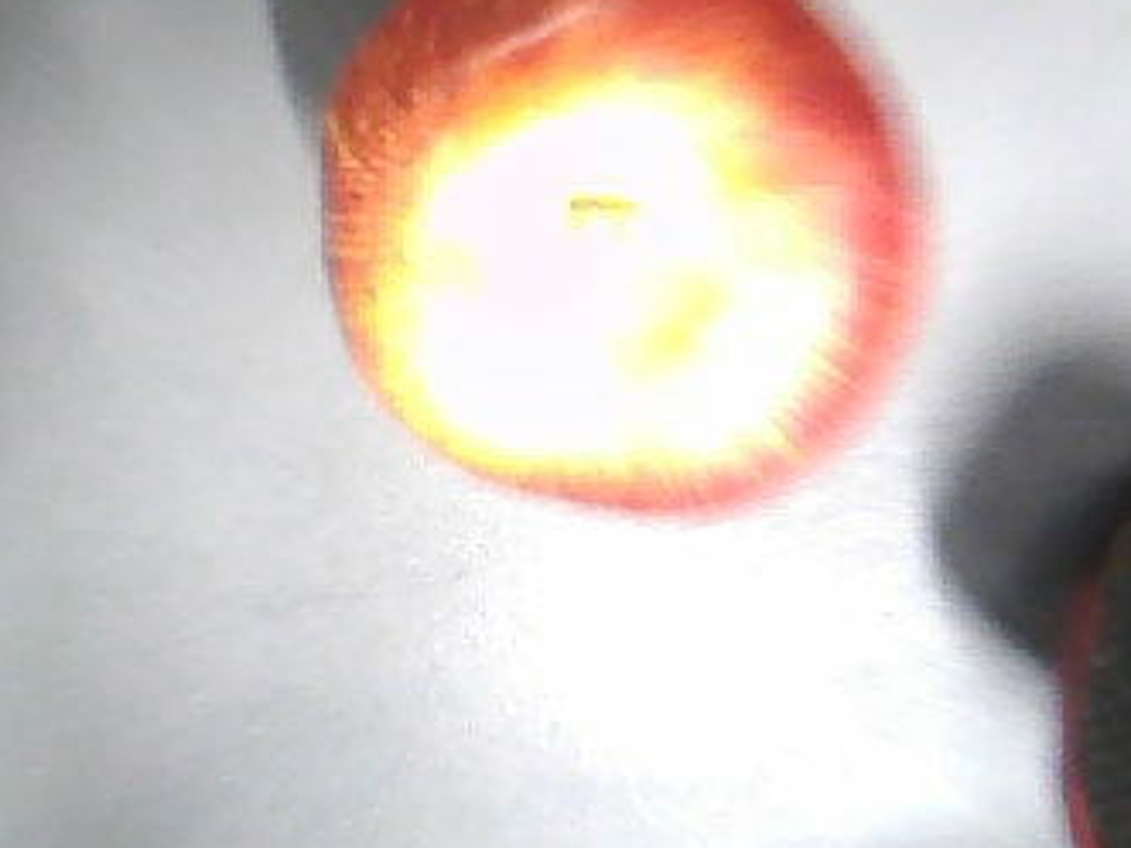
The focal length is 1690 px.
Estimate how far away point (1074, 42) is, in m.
0.252
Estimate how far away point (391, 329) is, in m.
0.183
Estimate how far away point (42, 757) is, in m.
0.275
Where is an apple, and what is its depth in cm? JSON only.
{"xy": [620, 213], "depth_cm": 17.6}
